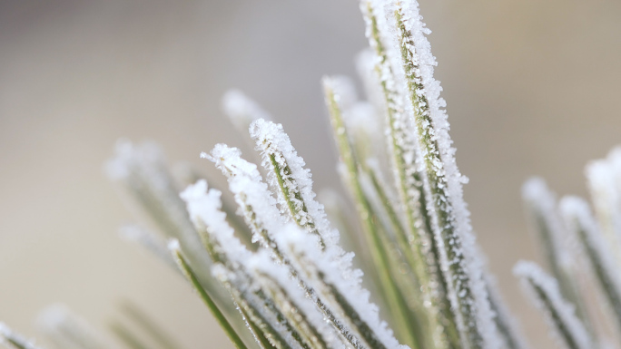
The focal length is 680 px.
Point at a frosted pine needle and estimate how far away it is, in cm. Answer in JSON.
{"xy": [291, 180], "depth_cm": 6.2}
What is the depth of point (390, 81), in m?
0.07
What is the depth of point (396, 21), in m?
0.06
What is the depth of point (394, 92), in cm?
7.1
